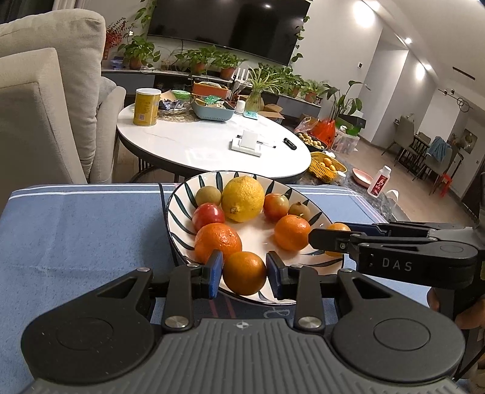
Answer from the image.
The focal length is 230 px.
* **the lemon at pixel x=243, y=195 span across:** 4.5cm
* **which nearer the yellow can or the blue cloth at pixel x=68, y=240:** The blue cloth
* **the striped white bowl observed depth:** 24.4cm
